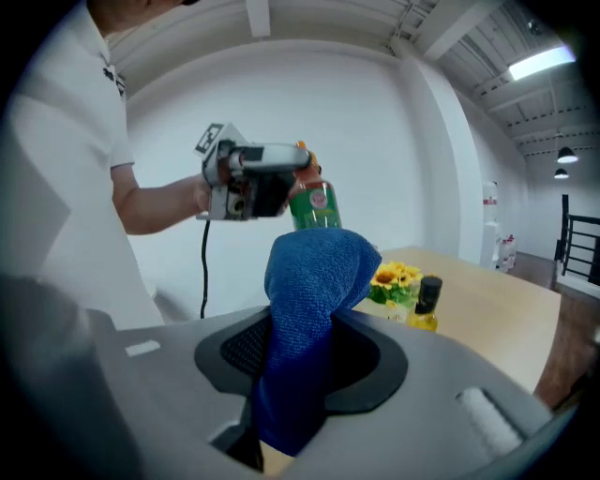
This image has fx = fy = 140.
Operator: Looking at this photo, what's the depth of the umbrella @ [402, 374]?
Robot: The camera can't see the umbrella from here.
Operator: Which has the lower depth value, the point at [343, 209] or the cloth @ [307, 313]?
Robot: the cloth @ [307, 313]
